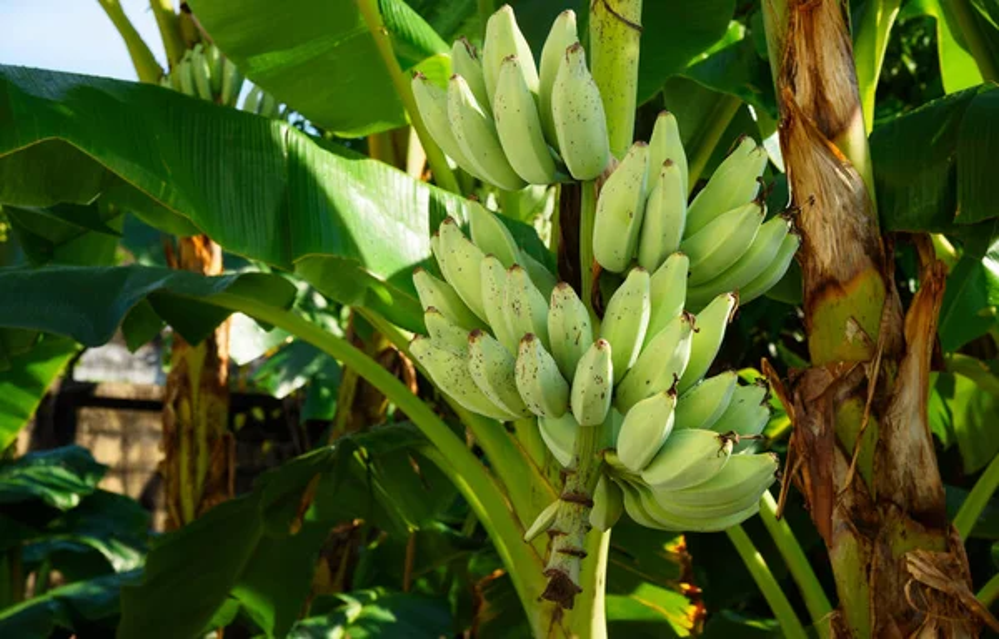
the banana bunch at (695, 227)_width	0.2 meters.
Euclidean the banana bunch at (695, 227)–the green banana at (580, 117)	0.2 meters.
range to the green banana at (580, 117)	1.6 meters.
